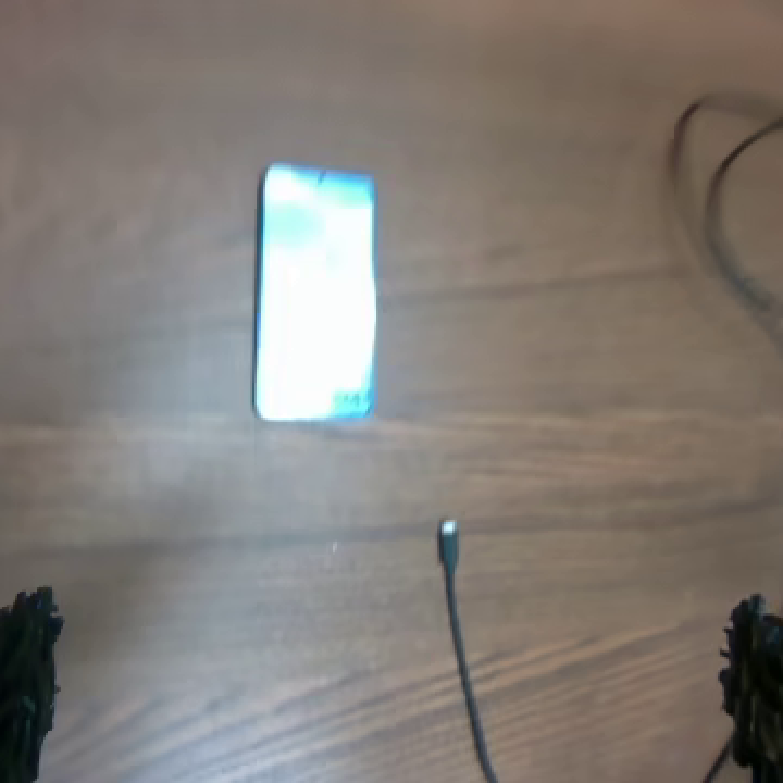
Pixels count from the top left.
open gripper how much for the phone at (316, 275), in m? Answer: 0.076 m
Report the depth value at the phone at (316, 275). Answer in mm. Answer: 454 mm
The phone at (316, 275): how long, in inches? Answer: 6.4 in
